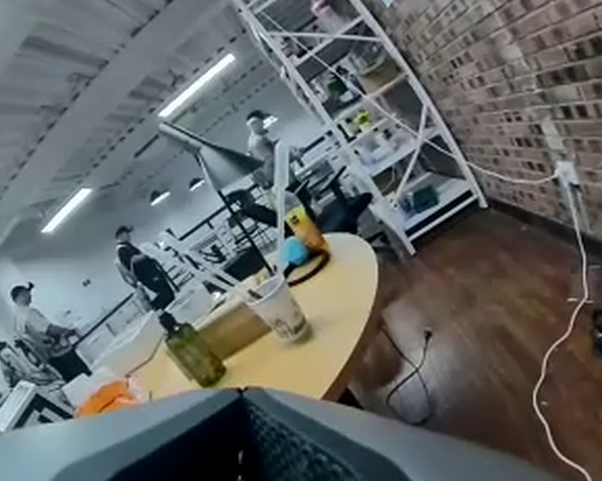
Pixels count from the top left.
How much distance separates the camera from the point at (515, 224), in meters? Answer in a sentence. Relative to the camera, the point at (515, 224) sits at a depth of 1.66 meters.
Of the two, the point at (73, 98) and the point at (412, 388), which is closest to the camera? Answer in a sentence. Of the two, the point at (73, 98) and the point at (412, 388), the one nearest the camera is the point at (412, 388).
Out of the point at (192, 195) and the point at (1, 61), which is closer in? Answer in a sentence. In the depth comparison of the point at (192, 195) and the point at (1, 61), the closer one is the point at (1, 61).
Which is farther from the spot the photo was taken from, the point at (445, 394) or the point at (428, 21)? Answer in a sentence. Between the point at (445, 394) and the point at (428, 21), the more distant from the lens is the point at (428, 21).
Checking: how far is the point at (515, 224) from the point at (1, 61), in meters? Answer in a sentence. The point at (1, 61) lies at a distance from the point at (515, 224) of about 3.51 meters.
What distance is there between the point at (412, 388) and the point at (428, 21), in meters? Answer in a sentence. The estimated distance from the point at (428, 21) to the point at (412, 388) is 1.62 meters.
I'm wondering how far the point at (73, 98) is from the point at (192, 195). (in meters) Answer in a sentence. distance from the point at (192, 195) to the point at (73, 98) is roughly 1.92 meters
